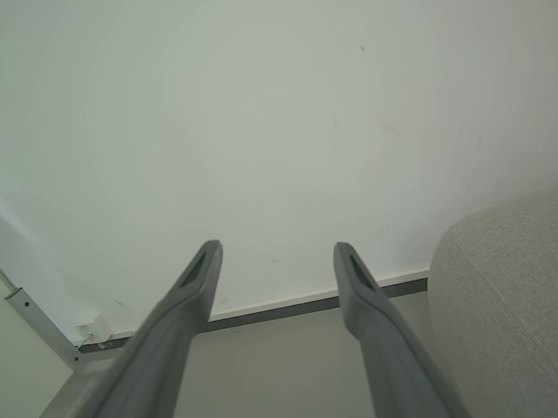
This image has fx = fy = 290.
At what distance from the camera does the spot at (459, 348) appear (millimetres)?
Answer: That's 341mm.
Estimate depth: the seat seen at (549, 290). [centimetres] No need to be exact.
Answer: The seat seen at (549, 290) sits about 24cm away.
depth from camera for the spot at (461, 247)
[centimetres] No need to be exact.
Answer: About 36cm.
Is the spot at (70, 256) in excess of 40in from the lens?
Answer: no
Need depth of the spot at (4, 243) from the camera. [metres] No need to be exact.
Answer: Close to 0.77m.
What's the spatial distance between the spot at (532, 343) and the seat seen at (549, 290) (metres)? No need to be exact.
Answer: It's about 0.05m.
